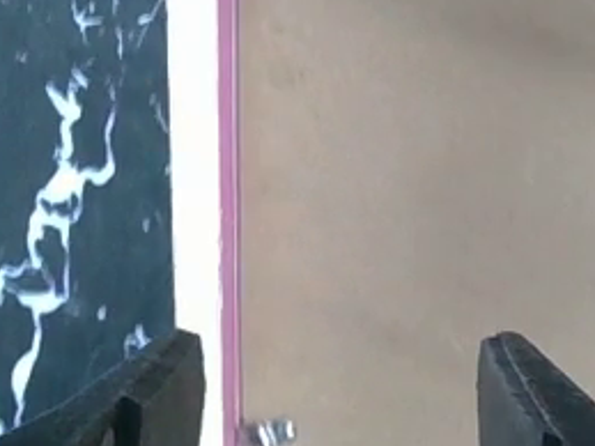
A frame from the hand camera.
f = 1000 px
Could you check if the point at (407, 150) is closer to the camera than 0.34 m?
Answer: Yes.
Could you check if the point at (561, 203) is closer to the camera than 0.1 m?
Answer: No.
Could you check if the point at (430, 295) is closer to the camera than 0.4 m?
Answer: Yes.
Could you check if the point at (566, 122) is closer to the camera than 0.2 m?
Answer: No.
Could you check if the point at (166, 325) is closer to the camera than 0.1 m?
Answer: No.
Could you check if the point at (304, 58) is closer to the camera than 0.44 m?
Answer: Yes.
